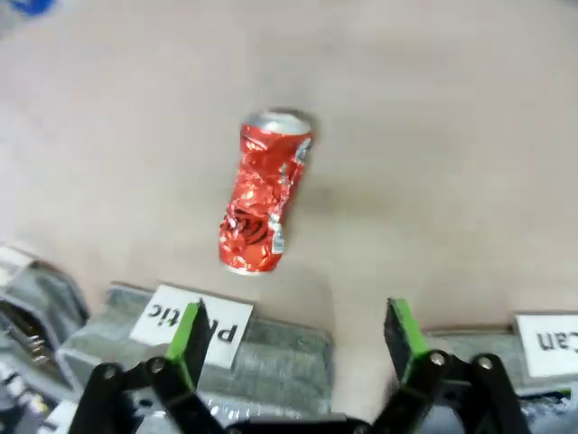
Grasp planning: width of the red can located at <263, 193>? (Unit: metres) 0.048 metres
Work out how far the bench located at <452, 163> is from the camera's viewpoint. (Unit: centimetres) 24.2 centimetres
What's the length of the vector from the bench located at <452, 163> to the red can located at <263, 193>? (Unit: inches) 6.1 inches
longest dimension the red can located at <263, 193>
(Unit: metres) 0.130 metres
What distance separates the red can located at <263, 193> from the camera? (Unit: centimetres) 24.7 centimetres
